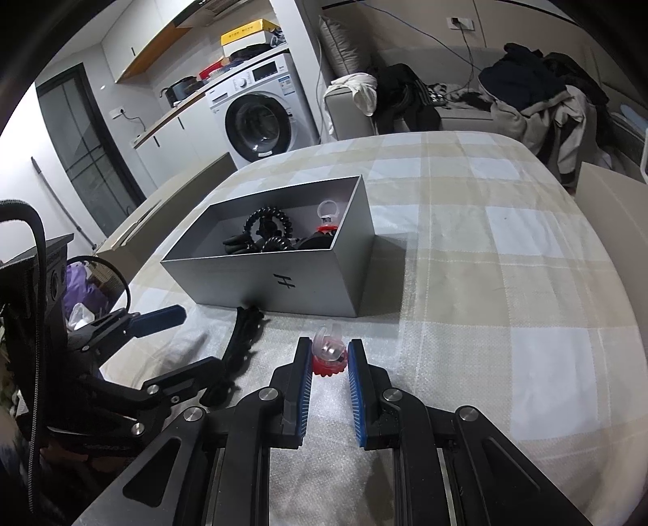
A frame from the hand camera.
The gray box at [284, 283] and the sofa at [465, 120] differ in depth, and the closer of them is the gray box.
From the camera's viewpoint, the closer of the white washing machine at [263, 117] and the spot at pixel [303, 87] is the spot at pixel [303, 87].
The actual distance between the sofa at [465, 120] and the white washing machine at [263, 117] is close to 110.8 centimeters.
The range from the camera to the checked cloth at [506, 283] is 15.5 centimeters.
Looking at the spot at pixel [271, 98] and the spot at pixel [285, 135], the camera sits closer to the spot at pixel [271, 98].
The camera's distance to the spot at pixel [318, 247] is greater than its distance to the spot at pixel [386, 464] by 7.8 centimeters.
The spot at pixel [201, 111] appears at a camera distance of 124.4 centimeters.
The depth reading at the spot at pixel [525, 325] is 12.9 centimeters.
